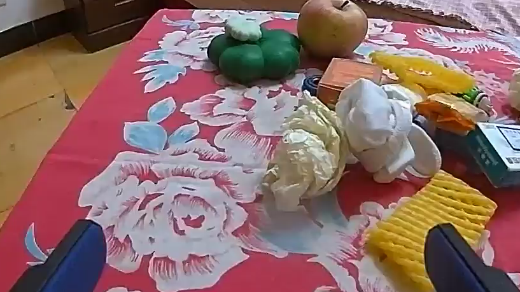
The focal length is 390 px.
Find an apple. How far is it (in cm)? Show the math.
Pixel: (332, 25)
Edge pixels: (297, 23), (367, 31)
Size in pixels = sqrt((367 - 297)^2 + (31 - 23)^2) = 70 px
True size: about 7.4 cm
Distance from the camera = focal length * true size / size in pixels = 390 * 7.4 / 70 = 41.2 cm
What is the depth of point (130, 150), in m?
0.296
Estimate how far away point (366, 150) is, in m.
0.251
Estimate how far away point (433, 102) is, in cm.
28.0
